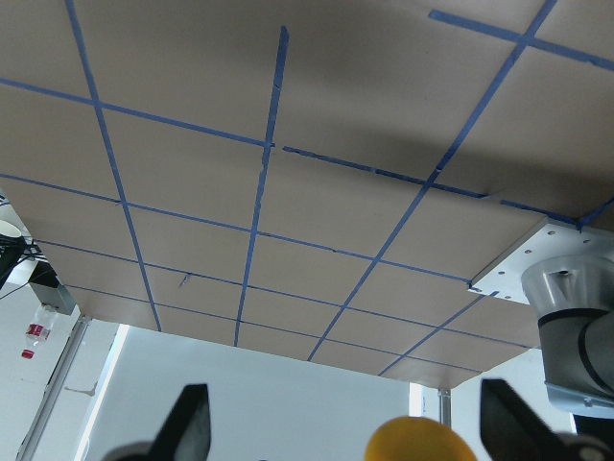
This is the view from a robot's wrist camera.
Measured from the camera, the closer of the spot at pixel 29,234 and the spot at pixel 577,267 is the spot at pixel 577,267.
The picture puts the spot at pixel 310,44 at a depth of 490mm.
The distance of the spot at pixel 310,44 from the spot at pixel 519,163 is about 317mm.
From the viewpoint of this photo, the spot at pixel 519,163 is 592mm away.
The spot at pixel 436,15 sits 442mm from the camera.
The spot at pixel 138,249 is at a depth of 957mm.
